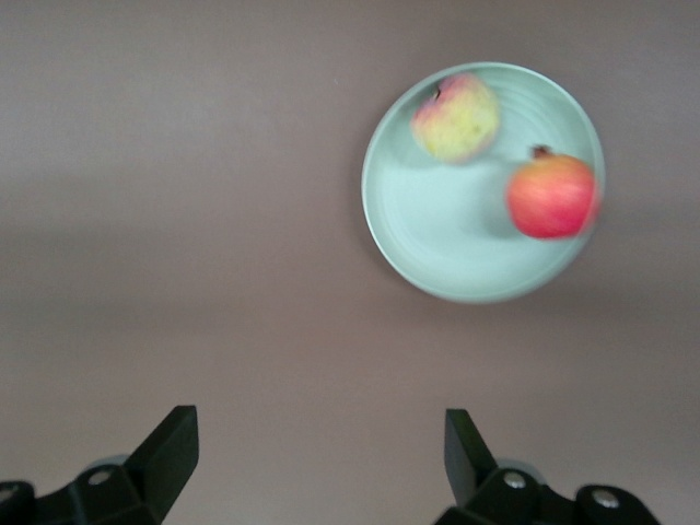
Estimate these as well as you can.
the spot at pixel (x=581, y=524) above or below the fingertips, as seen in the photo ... below
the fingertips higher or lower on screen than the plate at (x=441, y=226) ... lower
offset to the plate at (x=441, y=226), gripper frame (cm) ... right by 10.2, then up by 6.6, then forward by 27.2
